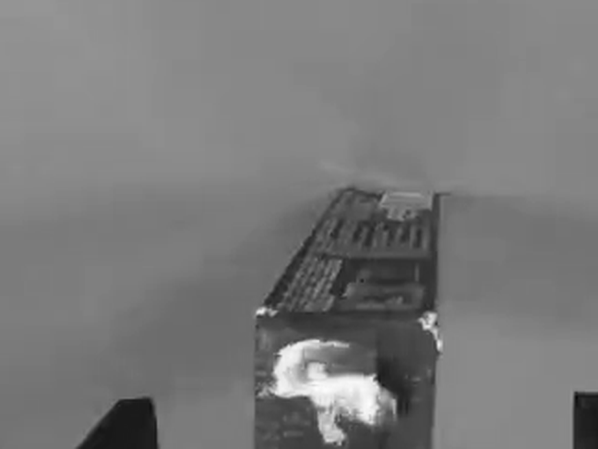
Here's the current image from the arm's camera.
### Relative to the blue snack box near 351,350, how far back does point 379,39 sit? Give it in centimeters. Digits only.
14.2

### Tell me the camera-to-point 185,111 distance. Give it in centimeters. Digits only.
38.8

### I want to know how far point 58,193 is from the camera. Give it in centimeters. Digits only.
41.2

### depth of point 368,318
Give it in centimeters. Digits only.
21.9

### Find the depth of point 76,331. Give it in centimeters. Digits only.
43.1

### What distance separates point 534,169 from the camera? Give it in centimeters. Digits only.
36.4

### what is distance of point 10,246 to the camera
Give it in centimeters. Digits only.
42.4

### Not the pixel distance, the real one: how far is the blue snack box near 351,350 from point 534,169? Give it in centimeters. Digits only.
19.2

